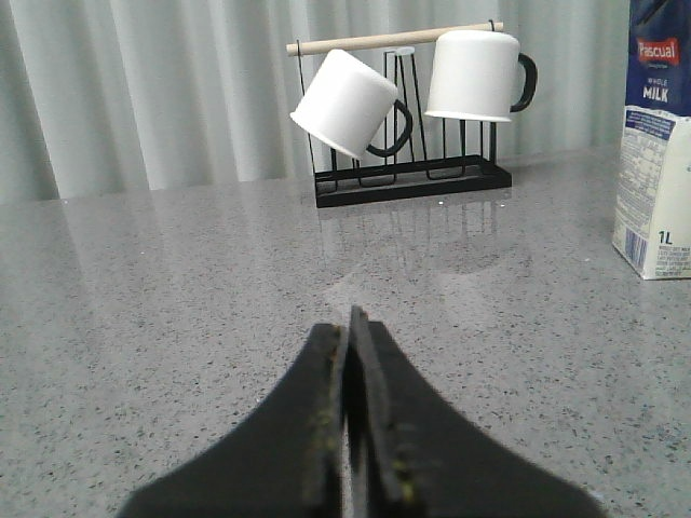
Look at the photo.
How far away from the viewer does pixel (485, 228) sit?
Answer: approximately 49.9 cm
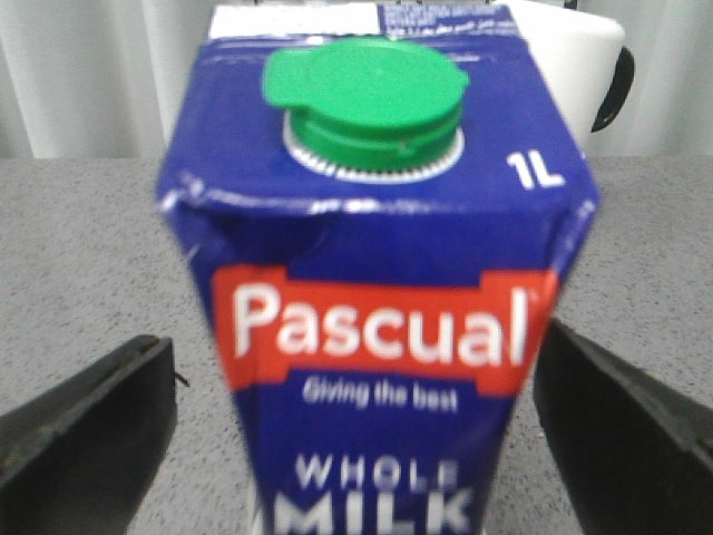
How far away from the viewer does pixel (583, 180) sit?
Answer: approximately 9.7 cm
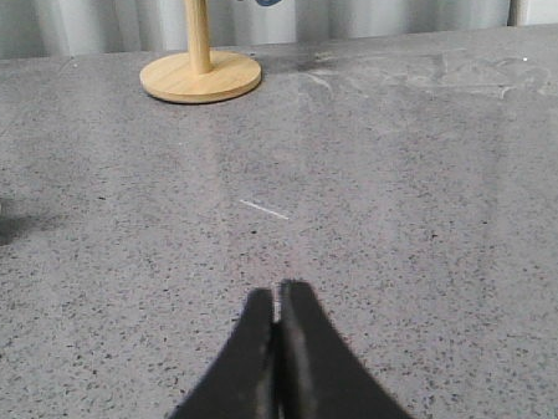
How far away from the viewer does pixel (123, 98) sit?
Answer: approximately 61.0 cm
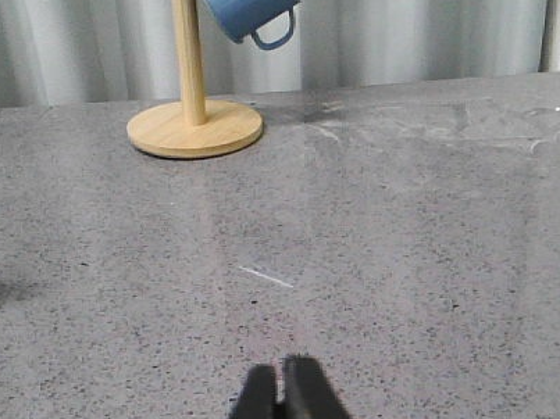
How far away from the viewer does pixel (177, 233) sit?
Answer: approximately 47.0 cm
